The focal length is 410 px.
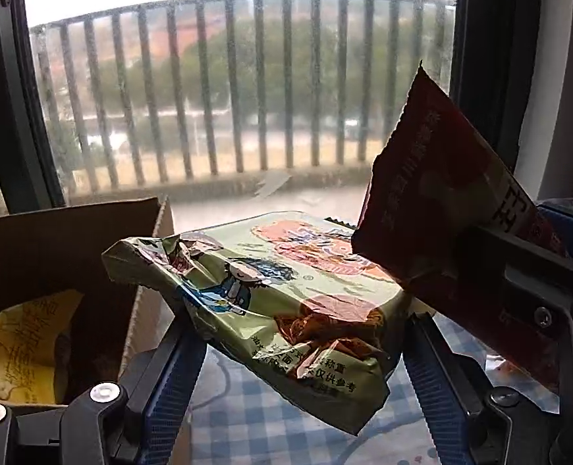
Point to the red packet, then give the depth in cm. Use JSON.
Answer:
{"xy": [437, 206], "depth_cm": 10.8}

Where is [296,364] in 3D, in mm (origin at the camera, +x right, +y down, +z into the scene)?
(2, 31, 91)

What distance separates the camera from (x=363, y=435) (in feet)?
0.94

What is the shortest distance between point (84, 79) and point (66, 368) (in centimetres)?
47.8

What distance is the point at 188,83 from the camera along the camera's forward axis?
603 millimetres

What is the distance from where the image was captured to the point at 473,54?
1.919 ft

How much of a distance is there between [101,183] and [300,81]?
0.39m

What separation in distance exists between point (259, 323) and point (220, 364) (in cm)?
27.1

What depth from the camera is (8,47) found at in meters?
0.46

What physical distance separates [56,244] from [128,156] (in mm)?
387

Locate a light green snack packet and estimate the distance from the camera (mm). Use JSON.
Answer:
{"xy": [279, 305], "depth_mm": 106}

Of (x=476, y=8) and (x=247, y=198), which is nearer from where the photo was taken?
(x=476, y=8)

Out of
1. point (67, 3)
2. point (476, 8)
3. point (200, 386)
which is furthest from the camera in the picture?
point (476, 8)

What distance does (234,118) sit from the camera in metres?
0.65

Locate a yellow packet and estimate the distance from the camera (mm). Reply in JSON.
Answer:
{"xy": [20, 345], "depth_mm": 258}

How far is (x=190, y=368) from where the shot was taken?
0.347 feet

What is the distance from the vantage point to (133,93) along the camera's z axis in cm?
59.6

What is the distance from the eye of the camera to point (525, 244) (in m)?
0.09

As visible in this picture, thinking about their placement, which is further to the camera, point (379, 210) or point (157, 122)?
point (157, 122)

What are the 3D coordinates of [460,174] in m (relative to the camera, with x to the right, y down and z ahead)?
(0.049, -0.016, 0.106)
